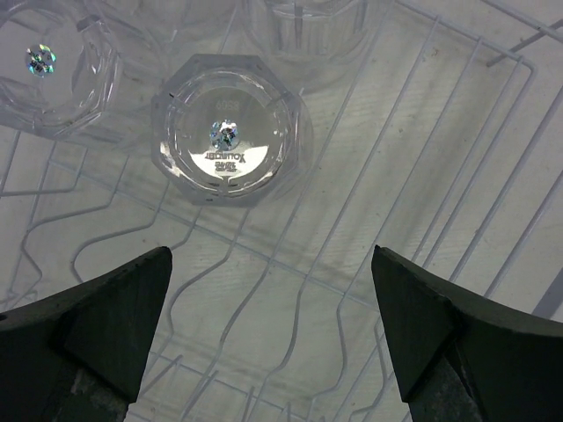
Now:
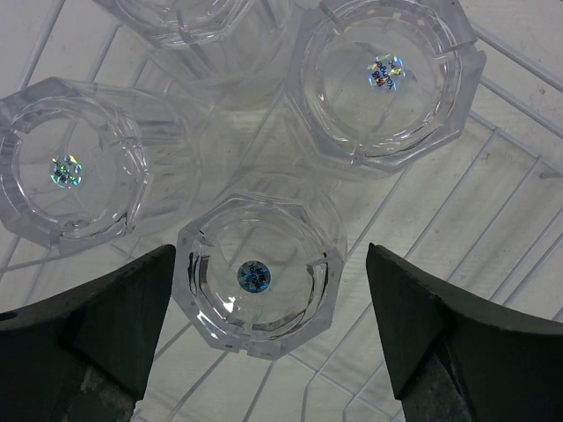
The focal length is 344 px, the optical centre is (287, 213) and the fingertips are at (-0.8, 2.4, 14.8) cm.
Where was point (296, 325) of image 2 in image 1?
[268, 175]
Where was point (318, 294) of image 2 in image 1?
[286, 143]
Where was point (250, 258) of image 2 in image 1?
[219, 117]
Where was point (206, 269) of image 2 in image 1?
[181, 133]
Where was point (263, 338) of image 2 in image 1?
[240, 193]
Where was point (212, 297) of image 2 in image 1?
[189, 159]
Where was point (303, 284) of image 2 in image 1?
[270, 138]
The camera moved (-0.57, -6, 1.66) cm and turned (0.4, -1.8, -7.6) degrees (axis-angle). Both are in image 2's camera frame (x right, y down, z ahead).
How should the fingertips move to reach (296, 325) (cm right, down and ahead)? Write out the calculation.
Same point in image 1: (268, 175)
Lens distortion: small
With the camera's turn undone = (268, 175) rotated by (-0.4, 1.8, 7.6) degrees = (284, 176)
Disparity in y = 176 - 325 = -149 px
Pixels from centre = 176 - 213 = -37 px
Depth = (focal length * move down - pixels from centre * move ahead) / disparity = (344 * (-6) - (-37) * 1.66) / (-149) = (-2064 - (-61.42)) / (-149) = -2002.58 / (-149) = 13.4 cm
Right of the camera = (x - centre x) * depth / focal length = (296 - 287) * 13.4 / 344 = 0.4 cm
Down from the camera = (y - centre y) * depth / focal length = (325 - 213) * 13.4 / 344 = 4.4 cm
From the fingertips = (right, down, depth) - fingertips = (0.4, 4.4, 13.4) - (-0.8, 2.4, 14.8) = (1.2, 2.0, -1.4) cm
Between the fingers? yes
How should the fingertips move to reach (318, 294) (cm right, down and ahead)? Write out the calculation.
Same point in image 1: (286, 143)
Lens distortion: small
With the camera's turn undone = (286, 143) rotated by (-0.4, 1.8, 7.6) degrees = (306, 147)
Disparity in y = 147 - 294 = -147 px
Pixels from centre = 147 - 213 = -66 px
Depth = (focal length * move down - pixels from centre * move ahead) / disparity = (344 * (-6) - (-66) * 1.66) / (-147) = (-2064 - (-109.56)) / (-147) = -1954.44 / (-147) = 13.3 cm
Right of the camera = (x - centre x) * depth / focal length = (318 - 287) * 13.3 / 344 = 1.2 cm
Down from the camera = (y - centre y) * depth / focal length = (294 - 213) * 13.3 / 344 = 3.1 cm
From the fingertips = (right, down, depth) - fingertips = (1.2, 3.1, 13.3) - (-0.8, 2.4, 14.8) = (2.0, 0.7, -1.5) cm
Between the fingers? maybe
